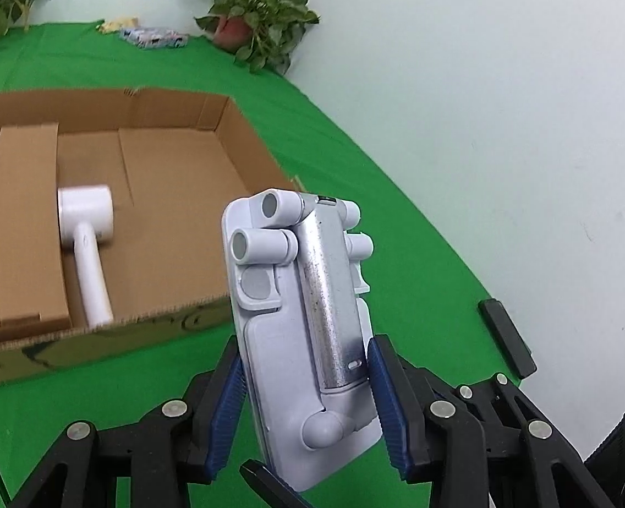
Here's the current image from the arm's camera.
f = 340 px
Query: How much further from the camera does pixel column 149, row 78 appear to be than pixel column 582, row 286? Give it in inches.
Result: Estimated 3.6 inches.
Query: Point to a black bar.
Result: column 506, row 337
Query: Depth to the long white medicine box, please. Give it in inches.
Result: There isn't a long white medicine box in this view.
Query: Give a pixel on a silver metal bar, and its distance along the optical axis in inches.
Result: column 327, row 293, 4.6 inches
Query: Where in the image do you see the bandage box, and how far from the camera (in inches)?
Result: I can't find the bandage box in this picture.
